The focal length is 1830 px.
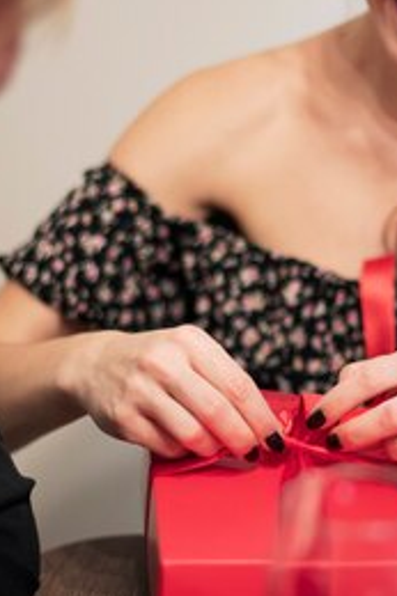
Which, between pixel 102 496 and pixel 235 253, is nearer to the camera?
pixel 235 253

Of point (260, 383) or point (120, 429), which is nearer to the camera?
point (120, 429)

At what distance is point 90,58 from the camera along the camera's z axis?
8.47 ft

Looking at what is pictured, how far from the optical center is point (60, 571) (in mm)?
1437

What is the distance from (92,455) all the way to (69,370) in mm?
1082

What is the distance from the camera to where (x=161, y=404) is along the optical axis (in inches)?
54.3

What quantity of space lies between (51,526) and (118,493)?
12 cm

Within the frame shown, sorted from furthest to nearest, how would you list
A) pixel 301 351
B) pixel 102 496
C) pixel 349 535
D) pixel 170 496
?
pixel 102 496 → pixel 301 351 → pixel 170 496 → pixel 349 535

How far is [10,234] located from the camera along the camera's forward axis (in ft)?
8.78

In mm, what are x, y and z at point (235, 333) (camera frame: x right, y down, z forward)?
(37, 36, 1853)

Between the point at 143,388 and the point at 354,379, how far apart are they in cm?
16

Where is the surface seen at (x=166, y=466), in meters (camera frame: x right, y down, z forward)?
(-0.02, 0.13, 1.38)

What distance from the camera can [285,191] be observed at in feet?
6.23

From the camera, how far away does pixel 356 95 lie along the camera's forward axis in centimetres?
192

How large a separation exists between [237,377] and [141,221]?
0.55m

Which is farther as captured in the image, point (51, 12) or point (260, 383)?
point (260, 383)

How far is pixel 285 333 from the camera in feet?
6.03

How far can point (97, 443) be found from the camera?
104 inches

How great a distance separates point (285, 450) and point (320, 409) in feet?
0.13

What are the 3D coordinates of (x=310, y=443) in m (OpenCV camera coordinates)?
(0.09, 0.11, 1.39)

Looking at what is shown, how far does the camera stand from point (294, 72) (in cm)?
195

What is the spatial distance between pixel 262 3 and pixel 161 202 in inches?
26.6

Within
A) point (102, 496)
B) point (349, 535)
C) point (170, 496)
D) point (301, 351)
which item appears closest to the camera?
point (349, 535)
